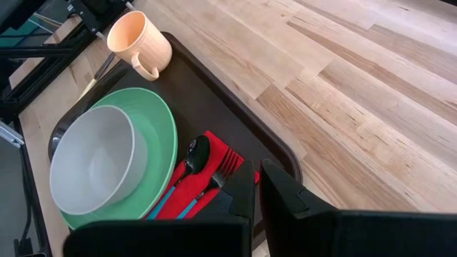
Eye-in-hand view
Checking: how far is the spoon located at 196,160 from my camera right now (cm)? Format: JSON

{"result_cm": 34.1}

Distance of the peach-coloured cup from the lens (cm)? Format: JSON

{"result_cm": 38.4}

Looking at the peach-coloured cup, how wide is it (cm)? Format: JSON

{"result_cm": 7.8}

longest dimension the peach-coloured cup
In cm, please. Format: JSON

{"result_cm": 11.5}

